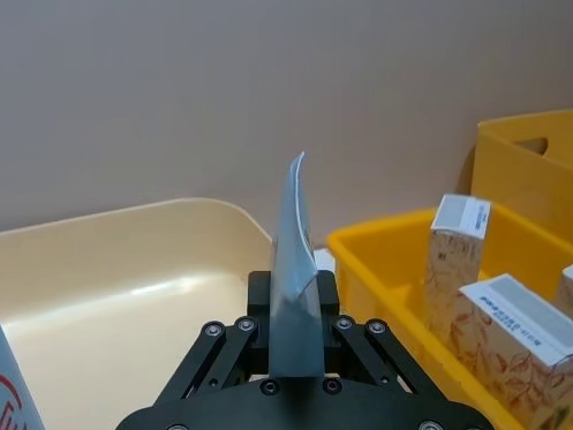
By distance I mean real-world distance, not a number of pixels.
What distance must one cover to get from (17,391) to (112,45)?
0.811 feet

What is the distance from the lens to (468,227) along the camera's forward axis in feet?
1.024

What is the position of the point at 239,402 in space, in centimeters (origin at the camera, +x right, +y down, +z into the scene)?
(-1.2, 4.8, 11.8)

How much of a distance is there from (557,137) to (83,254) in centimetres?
53.6

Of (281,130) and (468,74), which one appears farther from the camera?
(468,74)

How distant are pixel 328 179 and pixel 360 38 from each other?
133 mm

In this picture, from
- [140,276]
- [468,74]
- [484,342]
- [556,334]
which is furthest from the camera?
[468,74]

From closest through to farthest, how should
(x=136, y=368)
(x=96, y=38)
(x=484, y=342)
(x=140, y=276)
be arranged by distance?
(x=484, y=342)
(x=96, y=38)
(x=136, y=368)
(x=140, y=276)

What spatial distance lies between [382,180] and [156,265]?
241 mm

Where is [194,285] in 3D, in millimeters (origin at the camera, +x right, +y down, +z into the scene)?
(-83, 63, 409)

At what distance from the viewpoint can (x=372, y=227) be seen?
14.89 inches

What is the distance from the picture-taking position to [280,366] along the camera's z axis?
0.144 metres

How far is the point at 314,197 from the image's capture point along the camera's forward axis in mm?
450

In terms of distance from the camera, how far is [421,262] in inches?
16.31

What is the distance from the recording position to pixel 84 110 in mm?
327

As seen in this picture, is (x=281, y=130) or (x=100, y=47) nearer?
(x=100, y=47)

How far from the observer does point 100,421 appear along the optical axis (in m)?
0.293

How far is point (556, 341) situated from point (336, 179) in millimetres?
261

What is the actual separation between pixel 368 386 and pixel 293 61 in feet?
1.003

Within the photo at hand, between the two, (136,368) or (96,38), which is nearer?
(96,38)

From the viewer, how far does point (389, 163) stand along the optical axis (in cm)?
46.8

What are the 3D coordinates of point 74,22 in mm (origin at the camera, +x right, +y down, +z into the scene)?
(-144, -130, 297)

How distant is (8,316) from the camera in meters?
0.352
